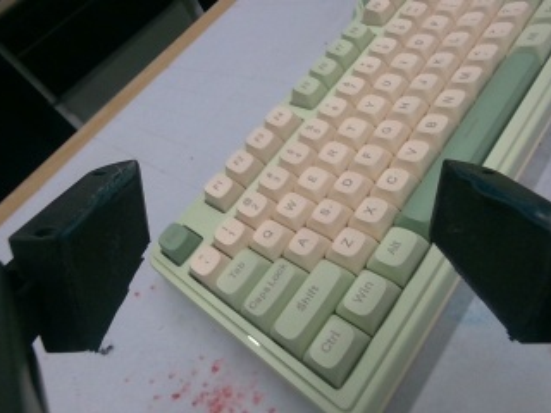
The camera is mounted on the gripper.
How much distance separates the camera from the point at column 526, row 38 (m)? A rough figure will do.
0.20 m
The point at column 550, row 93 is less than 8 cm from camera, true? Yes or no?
No
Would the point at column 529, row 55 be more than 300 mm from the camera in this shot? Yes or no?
No
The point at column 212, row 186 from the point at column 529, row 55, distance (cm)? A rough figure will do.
18 cm
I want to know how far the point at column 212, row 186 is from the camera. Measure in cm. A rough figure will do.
21 cm
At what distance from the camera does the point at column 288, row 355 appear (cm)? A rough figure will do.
15 cm
